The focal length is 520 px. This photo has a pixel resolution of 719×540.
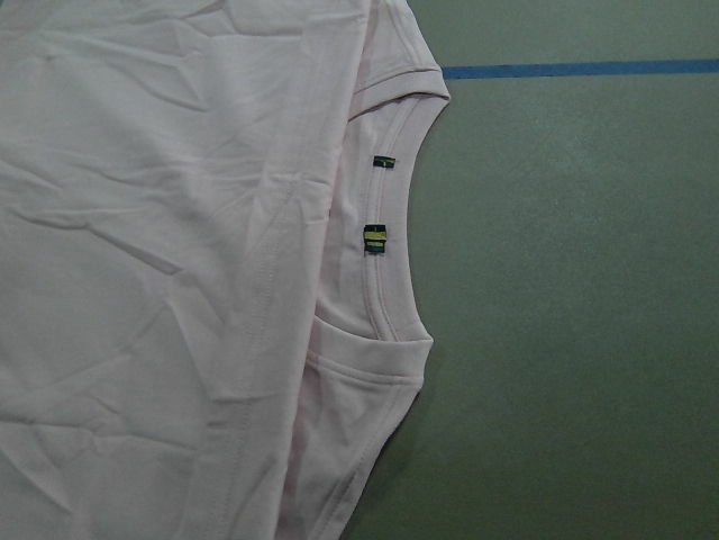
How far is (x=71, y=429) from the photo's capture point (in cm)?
25.8

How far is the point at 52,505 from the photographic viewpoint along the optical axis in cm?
24.4

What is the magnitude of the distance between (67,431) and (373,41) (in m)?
0.291

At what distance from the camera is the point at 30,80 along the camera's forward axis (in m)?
0.373

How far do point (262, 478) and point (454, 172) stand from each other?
18.7cm

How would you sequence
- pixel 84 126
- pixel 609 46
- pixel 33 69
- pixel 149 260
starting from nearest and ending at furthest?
pixel 149 260, pixel 609 46, pixel 84 126, pixel 33 69

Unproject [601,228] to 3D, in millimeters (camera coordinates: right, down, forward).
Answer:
(123, -20, 266)

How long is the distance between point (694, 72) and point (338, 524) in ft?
1.022

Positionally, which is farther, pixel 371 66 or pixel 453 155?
pixel 371 66

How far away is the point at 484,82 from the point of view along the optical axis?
0.317 m

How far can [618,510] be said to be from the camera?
213mm

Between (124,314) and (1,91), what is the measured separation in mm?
219

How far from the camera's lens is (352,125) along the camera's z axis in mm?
317

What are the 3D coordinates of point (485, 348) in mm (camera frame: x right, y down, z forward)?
(60, 38, 249)

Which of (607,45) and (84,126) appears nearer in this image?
(607,45)

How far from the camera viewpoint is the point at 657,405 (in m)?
0.228

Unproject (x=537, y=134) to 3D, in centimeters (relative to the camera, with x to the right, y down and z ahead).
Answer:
(10.1, -7.6, 29.6)

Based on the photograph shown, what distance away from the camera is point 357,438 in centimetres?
23.7

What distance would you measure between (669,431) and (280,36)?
32.6cm

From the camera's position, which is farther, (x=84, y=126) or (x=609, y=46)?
(x=84, y=126)

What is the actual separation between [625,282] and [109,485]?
26.5 centimetres

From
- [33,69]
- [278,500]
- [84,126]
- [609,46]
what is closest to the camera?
[278,500]

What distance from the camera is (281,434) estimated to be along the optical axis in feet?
0.776
